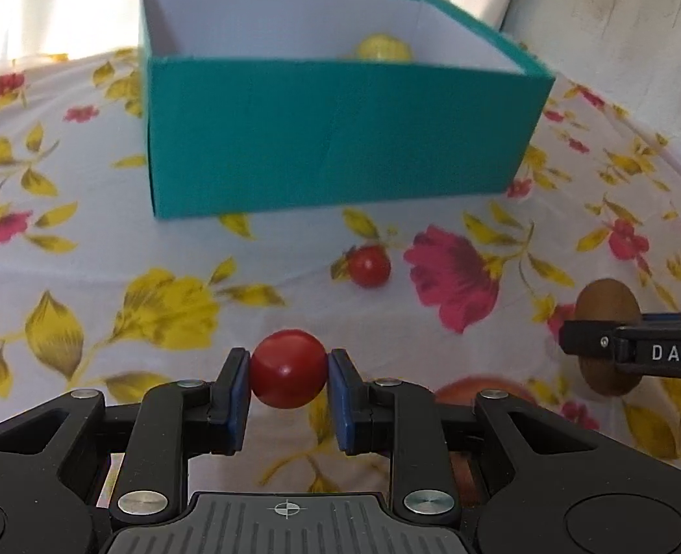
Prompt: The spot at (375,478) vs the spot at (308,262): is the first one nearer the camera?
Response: Yes.

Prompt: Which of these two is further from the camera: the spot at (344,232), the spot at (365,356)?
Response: spot at (344,232)

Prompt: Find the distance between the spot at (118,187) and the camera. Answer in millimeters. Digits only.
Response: 299

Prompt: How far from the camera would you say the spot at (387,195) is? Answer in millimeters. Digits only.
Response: 340

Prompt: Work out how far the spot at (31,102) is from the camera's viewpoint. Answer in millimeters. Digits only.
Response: 345

